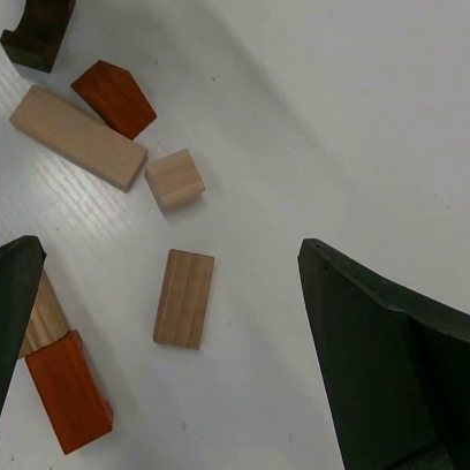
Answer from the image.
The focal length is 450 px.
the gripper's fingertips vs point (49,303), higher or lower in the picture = higher
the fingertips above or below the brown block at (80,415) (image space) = above
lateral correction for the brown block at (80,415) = left
